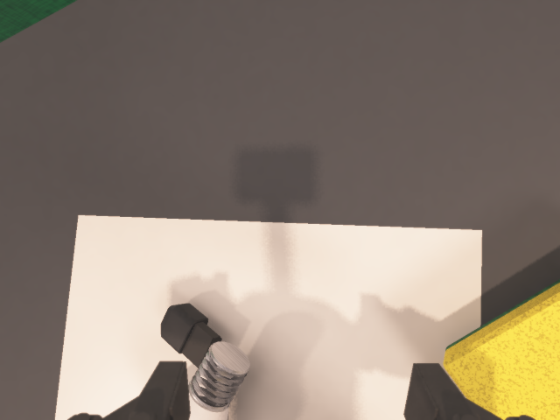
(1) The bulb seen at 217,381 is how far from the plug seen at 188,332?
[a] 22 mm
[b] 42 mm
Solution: [b]
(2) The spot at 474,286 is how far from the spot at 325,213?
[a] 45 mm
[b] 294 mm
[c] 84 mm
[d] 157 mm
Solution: [c]
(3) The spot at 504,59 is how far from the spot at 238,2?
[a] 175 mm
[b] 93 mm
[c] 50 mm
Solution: [a]
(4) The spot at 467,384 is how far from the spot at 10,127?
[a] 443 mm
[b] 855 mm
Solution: [a]
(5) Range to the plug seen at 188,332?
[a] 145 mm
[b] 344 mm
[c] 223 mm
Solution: [c]
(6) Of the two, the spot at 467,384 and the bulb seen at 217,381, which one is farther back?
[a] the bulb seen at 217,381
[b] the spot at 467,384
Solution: [a]
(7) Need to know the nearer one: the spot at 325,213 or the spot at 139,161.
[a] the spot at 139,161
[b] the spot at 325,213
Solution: [b]
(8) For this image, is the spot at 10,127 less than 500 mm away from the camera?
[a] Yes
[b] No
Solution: [a]
